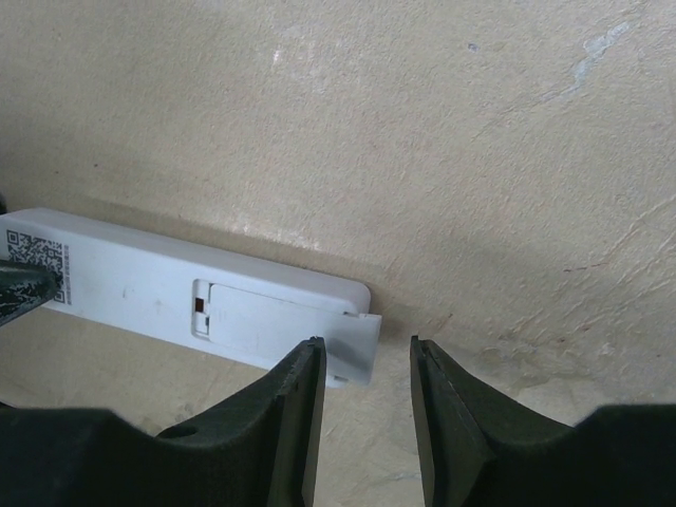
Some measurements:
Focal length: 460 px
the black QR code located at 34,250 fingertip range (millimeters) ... 135
